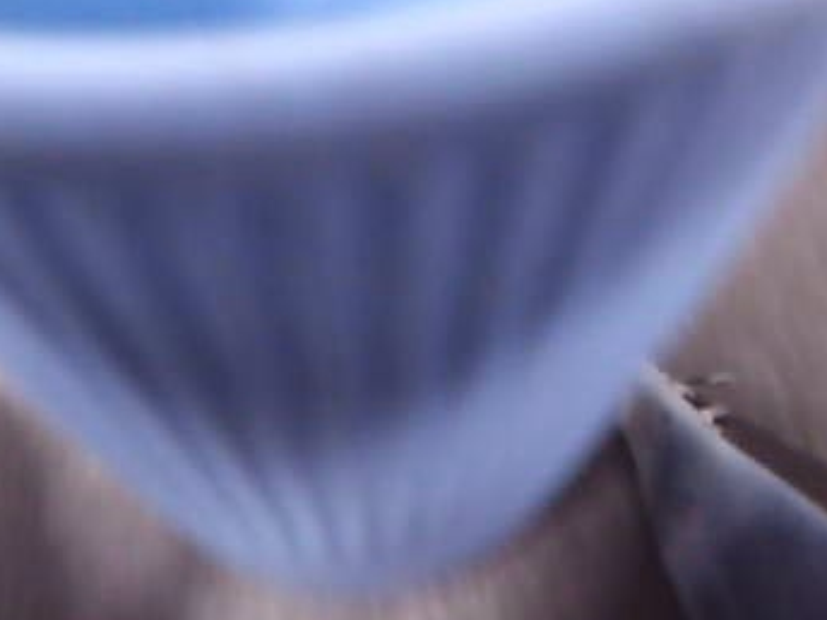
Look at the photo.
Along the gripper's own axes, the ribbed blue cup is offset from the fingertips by 0.3 centimetres to the left, 5.3 centimetres up and 6.1 centimetres back.
